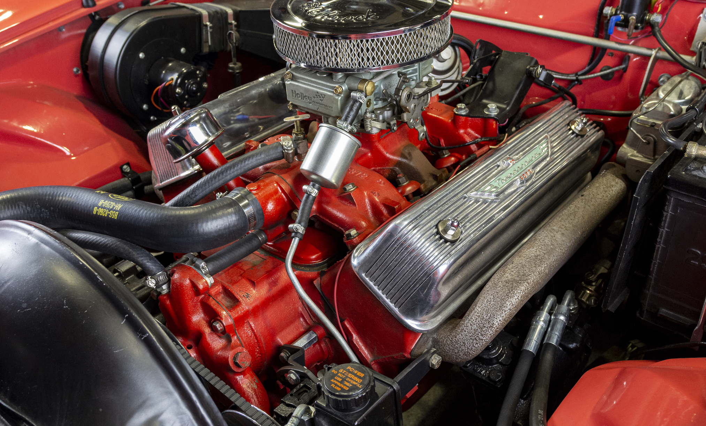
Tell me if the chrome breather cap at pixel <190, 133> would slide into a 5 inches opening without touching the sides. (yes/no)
Yes.
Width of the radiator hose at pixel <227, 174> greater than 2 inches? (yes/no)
No.
